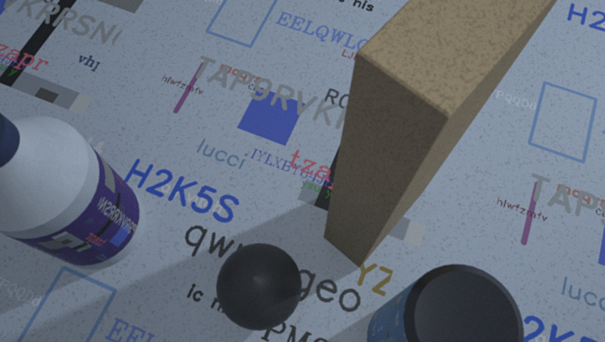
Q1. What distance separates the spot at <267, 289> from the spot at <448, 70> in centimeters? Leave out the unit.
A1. 18.9

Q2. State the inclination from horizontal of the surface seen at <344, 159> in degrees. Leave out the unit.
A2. 90

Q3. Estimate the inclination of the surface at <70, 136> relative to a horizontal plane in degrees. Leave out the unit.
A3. 54

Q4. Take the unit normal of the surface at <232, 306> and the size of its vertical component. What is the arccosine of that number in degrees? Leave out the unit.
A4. 51

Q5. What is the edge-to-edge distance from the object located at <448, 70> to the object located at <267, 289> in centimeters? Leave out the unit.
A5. 3.2

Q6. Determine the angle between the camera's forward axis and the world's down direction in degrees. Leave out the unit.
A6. 23

